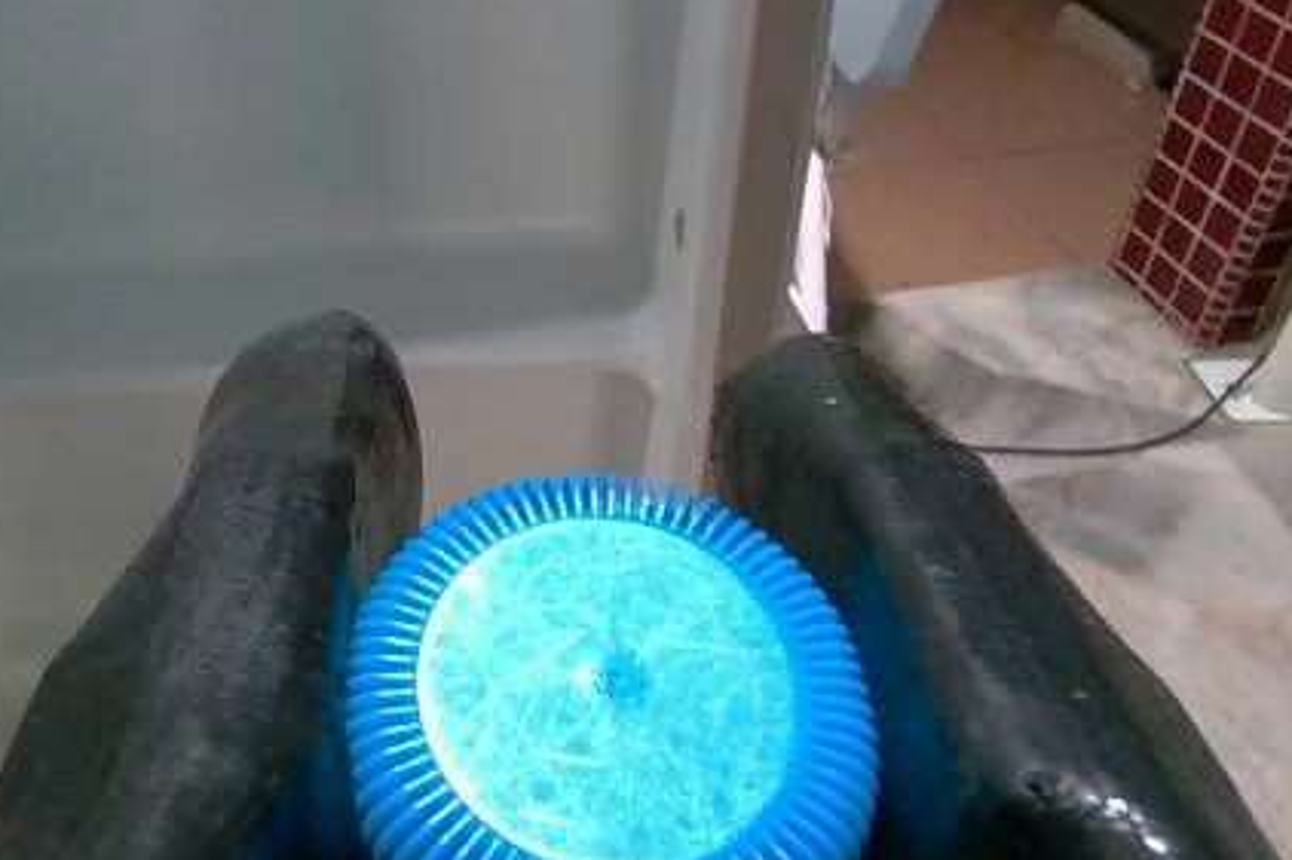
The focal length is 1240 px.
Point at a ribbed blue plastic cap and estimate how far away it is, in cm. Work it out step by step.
Position in the image: (613, 736)
Endpoints: (356, 769), (874, 769)
Span in pixels = 874 − 356 = 518 px
True span ≈ 2.7 cm
Distance from the camera = focal length × true span ÷ span in pixels = 1240 × 2.7 ÷ 518 = 6.5 cm
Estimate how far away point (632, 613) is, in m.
0.070
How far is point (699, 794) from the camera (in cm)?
6.4
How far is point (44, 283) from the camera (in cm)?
46.2
